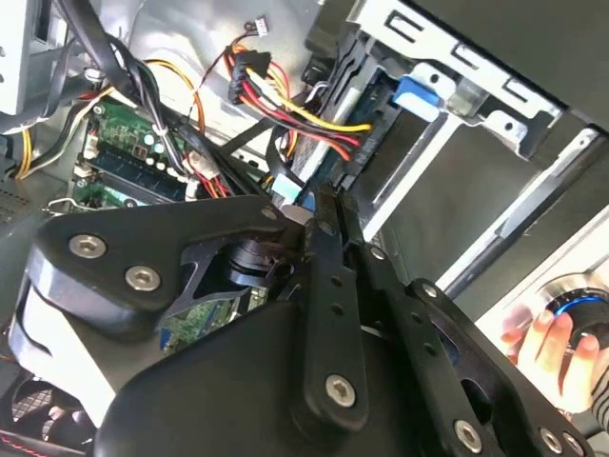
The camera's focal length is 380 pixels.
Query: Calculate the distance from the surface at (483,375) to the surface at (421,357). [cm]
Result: 2.9 centimetres
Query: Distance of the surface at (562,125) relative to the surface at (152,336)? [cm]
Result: 14.7 centimetres
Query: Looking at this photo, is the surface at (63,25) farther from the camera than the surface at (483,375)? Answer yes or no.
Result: yes
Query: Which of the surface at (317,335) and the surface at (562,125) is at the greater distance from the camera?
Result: the surface at (562,125)
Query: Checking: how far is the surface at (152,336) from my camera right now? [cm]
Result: 7.1 centimetres
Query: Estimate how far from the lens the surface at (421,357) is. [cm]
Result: 7.9 centimetres
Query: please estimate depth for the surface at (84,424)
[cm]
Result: 31.5 centimetres
